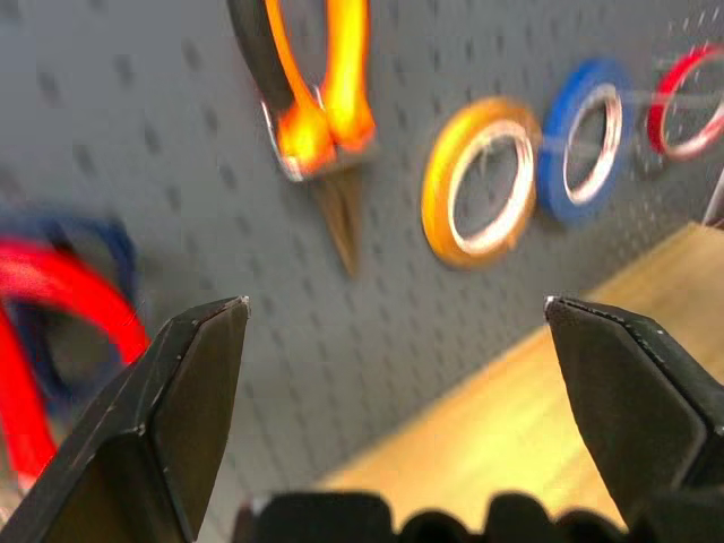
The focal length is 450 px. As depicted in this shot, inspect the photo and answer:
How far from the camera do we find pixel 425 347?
335 mm

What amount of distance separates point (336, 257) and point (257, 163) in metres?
0.07

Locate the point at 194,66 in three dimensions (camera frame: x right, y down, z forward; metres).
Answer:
(-0.064, -0.080, 0.171)

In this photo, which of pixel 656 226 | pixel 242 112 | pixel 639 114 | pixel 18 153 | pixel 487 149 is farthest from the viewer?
pixel 656 226

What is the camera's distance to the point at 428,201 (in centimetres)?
26.4

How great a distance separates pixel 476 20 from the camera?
0.773 ft

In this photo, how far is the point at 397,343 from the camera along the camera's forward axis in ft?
1.02

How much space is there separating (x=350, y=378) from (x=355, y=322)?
0.04m

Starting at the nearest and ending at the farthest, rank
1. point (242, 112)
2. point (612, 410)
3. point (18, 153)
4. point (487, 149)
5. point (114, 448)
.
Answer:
point (114, 448) < point (612, 410) < point (18, 153) < point (242, 112) < point (487, 149)

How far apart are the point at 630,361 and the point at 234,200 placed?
0.556 feet

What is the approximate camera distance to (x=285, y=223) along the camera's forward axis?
221 millimetres

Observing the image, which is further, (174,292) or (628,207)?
(628,207)

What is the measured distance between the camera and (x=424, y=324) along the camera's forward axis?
320 millimetres

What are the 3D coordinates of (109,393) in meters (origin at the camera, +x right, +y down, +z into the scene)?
(-0.038, 0.018, 0.066)

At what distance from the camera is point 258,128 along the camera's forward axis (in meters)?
0.19

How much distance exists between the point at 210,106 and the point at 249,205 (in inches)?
1.79

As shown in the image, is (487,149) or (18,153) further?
(487,149)

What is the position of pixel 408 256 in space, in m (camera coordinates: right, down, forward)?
(0.030, -0.011, 0.278)

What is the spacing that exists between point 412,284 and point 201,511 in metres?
0.23

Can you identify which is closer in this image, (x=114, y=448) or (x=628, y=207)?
(x=114, y=448)

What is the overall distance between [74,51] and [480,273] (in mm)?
266

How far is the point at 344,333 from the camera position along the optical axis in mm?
278

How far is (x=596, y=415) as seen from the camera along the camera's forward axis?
3.41 inches
